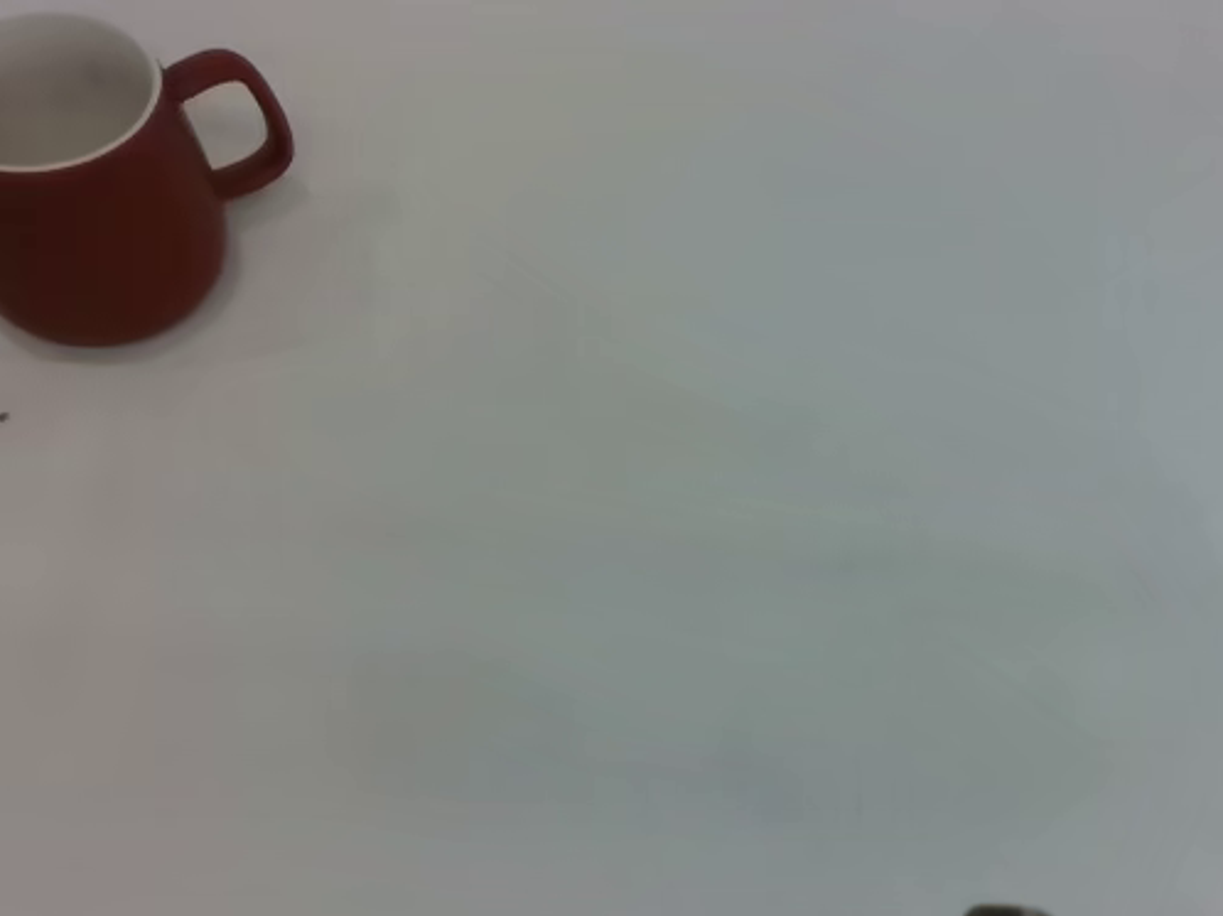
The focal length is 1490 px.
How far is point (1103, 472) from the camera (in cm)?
57.3
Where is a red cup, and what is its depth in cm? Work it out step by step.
Pixel: (109, 190)
Edges: (144, 52), (144, 337)
Size in pixels = 337 − 52 = 285 px
Physical size ≈ 10.1 cm
Depth = focal length × physical size / size in pixels = 1490 × 10.1 / 285 = 52.8 cm
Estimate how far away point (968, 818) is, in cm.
49.7
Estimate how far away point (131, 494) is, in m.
0.53
